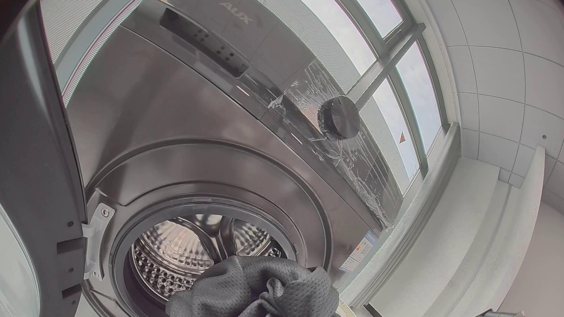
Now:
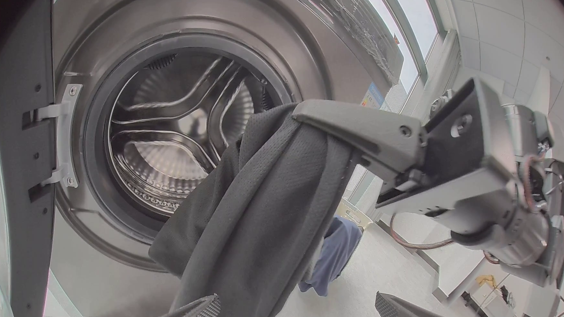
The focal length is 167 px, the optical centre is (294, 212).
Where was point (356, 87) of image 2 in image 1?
[354, 238]
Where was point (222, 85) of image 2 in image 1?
hidden
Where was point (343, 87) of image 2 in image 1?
[342, 240]
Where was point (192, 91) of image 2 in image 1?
hidden
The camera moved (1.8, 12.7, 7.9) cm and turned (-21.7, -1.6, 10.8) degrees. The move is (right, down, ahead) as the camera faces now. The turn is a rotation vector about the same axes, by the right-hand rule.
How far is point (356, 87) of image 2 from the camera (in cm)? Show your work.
In image 1: (354, 238)
Lens distortion: too large to triangulate
Depth by eye ≈ 24.4 cm
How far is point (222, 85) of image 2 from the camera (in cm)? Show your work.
In image 1: hidden, so can't triangulate
Depth by eye ≈ 36.1 cm
